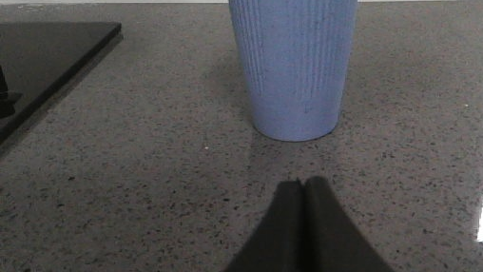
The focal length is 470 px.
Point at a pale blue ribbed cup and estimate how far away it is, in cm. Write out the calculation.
Position in the image: (293, 40)
Endpoints: (236, 43), (351, 43)
Size in the image = 351 - 236 = 115 px
Physical size: about 6.5 cm
Distance from the camera = focal length * physical size / size in the image = 470 * 6.5 / 115 = 26.6 cm
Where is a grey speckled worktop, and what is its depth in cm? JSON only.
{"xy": [428, 155], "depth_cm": 27.6}
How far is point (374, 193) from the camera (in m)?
0.244
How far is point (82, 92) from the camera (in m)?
0.347
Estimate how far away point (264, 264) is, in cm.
7.1
